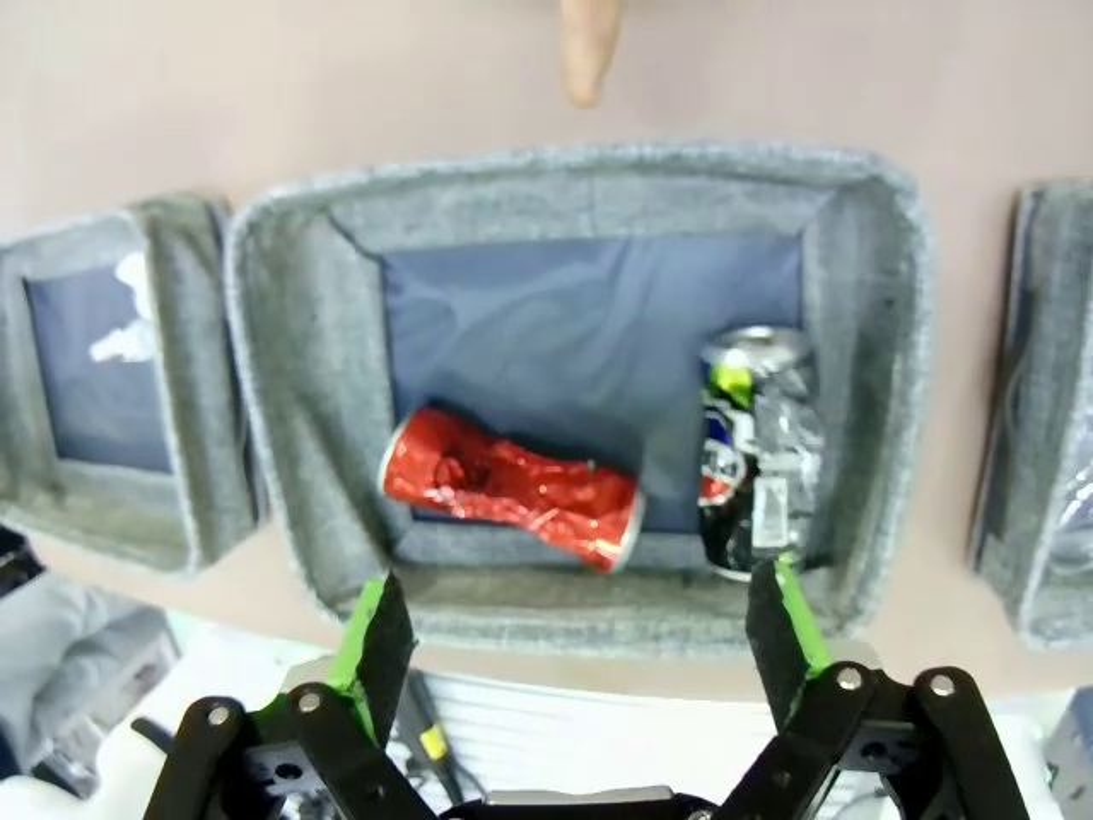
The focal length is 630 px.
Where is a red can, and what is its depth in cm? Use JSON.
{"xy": [509, 487], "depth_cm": 29.8}
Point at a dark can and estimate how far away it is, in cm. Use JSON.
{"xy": [755, 448], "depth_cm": 26.8}
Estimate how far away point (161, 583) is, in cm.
45.2
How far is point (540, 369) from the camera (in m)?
0.318
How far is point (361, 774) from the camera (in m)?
0.081
